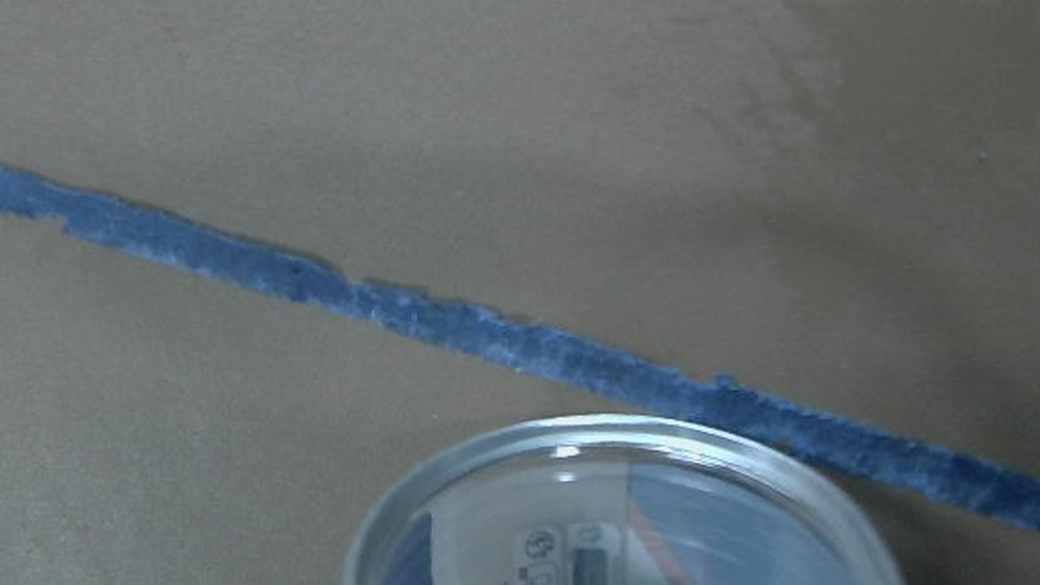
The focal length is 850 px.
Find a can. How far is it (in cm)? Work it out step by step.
Location: (596, 536)
Edges: (356, 536), (878, 536)
Span in the image = 878 − 356 = 522 px
Real span ≈ 9.3 cm
Distance = focal length × real span ÷ span in the image = 850 × 9.3 ÷ 522 = 15.1 cm
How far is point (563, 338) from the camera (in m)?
0.151
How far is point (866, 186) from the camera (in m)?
0.138
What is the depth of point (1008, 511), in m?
0.148
